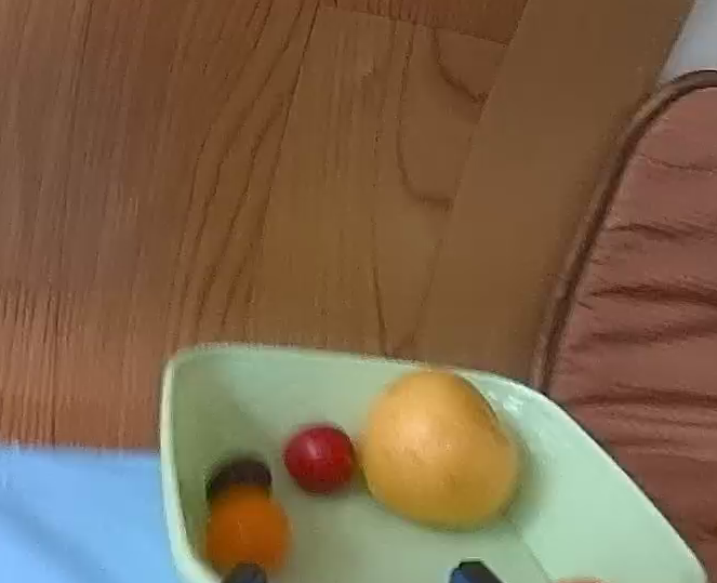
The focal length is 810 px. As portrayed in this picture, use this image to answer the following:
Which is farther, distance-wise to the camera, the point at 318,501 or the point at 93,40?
the point at 318,501

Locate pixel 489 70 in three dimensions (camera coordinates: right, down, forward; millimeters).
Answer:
(58, -99, 348)

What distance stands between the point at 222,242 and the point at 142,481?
0.366 ft

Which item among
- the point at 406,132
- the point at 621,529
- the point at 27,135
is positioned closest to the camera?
the point at 621,529

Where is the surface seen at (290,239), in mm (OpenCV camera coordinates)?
(-31, -24, 366)

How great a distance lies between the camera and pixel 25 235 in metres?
0.33

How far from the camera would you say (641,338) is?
0.42 m

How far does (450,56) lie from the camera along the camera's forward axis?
338 mm

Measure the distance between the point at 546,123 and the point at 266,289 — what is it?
0.504 ft

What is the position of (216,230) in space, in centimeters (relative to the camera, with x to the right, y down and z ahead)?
(-6.3, -2.7, 35.4)

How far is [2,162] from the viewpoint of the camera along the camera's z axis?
0.31 m

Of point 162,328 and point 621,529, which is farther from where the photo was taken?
point 162,328

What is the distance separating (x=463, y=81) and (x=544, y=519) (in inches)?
7.57

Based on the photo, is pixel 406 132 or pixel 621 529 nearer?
pixel 621 529

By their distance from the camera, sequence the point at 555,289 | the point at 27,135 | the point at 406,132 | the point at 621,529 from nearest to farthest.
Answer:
the point at 621,529 → the point at 27,135 → the point at 406,132 → the point at 555,289

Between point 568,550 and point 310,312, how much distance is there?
0.16 m

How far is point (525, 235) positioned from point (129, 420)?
8.34 inches

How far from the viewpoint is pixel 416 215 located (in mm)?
379

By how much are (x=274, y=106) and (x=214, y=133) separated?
0.089 feet

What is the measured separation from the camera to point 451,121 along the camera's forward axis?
359 mm

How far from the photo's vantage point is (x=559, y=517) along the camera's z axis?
0.31 meters

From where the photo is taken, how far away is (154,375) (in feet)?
1.17

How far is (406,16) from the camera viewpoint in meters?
0.32
